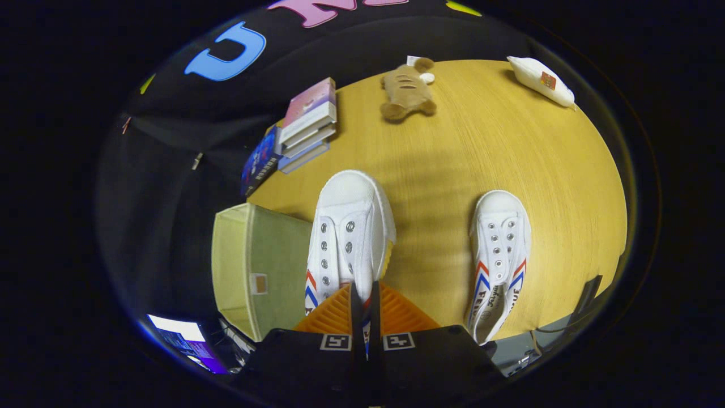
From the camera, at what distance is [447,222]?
0.889 ft

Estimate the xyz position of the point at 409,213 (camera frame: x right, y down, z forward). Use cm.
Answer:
(7.0, 0.4, 30.7)

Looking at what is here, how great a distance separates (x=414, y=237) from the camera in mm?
293

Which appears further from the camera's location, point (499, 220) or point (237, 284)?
point (237, 284)

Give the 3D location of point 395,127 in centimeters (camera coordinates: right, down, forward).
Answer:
(6.0, -21.0, 36.5)

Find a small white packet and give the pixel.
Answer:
[541,80]

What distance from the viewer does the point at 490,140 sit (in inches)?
10.14

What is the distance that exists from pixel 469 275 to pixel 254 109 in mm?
1031

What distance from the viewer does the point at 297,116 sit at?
0.402 m

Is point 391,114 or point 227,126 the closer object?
point 391,114

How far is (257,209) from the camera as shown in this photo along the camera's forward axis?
0.814 ft

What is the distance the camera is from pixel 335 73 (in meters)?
0.489

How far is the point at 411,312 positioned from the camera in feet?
0.303

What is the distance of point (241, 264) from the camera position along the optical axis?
0.367 metres

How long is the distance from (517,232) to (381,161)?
11.20 inches

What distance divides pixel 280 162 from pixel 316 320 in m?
0.504

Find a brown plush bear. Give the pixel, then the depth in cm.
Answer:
(408, 88), 31.0 cm

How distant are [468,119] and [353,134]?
0.888 ft

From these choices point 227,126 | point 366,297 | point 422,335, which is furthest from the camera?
point 227,126
